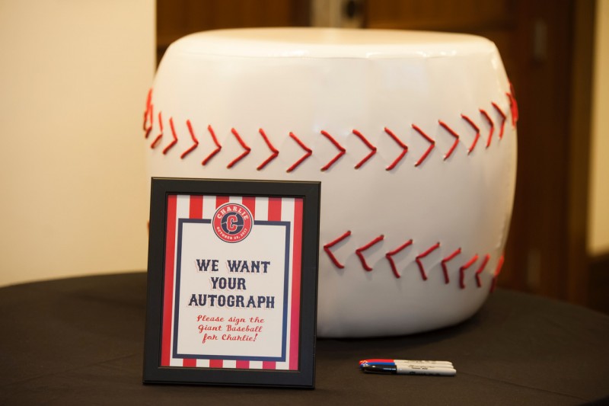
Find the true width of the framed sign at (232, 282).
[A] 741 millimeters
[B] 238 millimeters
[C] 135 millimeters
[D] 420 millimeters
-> B
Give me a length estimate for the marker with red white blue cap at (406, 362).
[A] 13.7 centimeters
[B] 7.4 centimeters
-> A
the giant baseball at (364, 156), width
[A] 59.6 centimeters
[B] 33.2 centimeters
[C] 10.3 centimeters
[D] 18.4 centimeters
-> A
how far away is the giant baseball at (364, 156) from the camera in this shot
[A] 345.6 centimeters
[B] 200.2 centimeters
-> B
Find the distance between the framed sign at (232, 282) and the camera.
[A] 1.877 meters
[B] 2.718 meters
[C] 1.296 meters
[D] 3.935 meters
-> A
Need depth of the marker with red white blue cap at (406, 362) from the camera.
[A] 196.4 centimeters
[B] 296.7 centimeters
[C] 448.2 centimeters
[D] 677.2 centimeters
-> A
